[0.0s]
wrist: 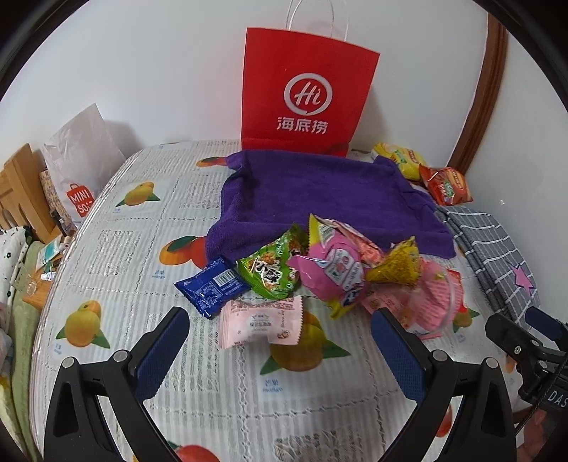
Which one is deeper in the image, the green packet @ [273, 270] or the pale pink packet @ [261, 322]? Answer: The green packet
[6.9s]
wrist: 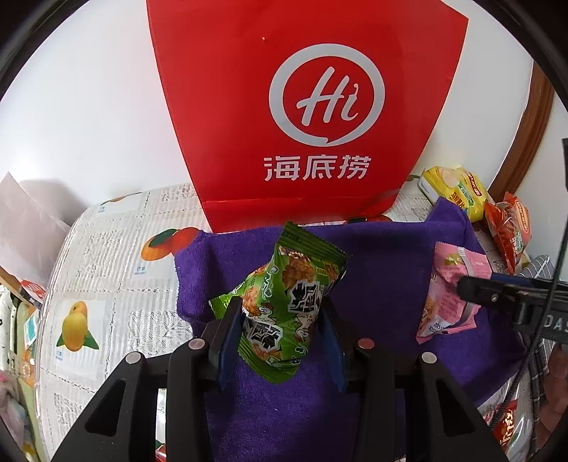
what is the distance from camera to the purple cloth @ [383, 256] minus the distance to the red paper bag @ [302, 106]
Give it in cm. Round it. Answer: 9 cm
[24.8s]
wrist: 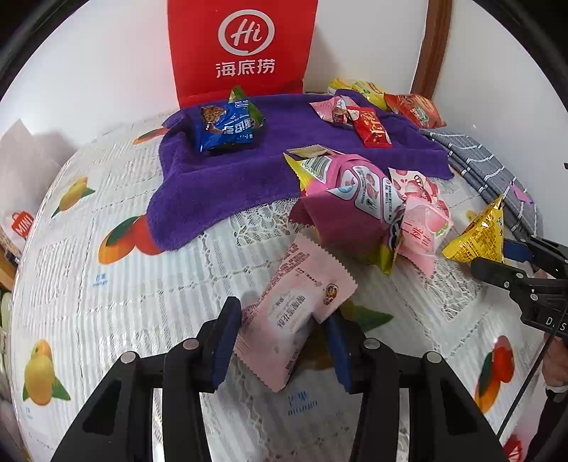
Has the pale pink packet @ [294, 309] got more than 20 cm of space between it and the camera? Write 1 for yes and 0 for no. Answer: 0
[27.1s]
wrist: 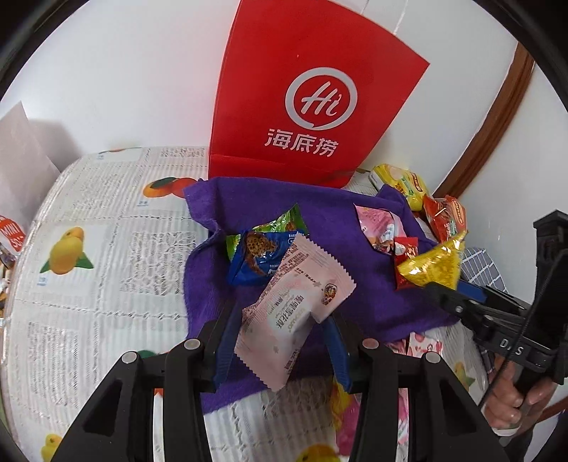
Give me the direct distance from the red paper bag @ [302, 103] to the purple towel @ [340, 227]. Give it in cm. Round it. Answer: 17 cm
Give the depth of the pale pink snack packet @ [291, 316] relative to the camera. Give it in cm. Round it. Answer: 10 cm
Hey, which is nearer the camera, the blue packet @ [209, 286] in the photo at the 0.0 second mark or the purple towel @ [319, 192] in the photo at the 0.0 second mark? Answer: The blue packet
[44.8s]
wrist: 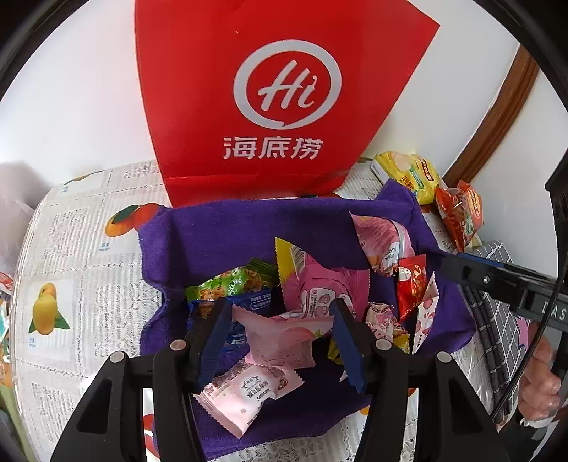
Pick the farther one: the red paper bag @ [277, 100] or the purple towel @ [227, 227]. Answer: The purple towel
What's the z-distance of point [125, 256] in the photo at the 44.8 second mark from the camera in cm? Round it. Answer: 19 cm
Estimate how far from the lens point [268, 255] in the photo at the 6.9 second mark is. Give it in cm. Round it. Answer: 20 cm
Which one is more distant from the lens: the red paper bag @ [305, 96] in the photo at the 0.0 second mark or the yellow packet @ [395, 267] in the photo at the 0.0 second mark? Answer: The red paper bag
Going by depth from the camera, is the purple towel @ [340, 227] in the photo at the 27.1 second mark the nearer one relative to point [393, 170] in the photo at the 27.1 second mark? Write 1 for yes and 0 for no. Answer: 1
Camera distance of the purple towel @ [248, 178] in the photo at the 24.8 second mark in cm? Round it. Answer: 16 cm
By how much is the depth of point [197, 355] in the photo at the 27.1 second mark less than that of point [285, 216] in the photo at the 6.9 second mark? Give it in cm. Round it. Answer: 16 cm
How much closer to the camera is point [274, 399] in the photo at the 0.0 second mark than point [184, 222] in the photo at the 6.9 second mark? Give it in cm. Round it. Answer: 10 cm
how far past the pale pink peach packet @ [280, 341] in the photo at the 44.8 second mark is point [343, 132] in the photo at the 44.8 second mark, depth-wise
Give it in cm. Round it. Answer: 5 cm
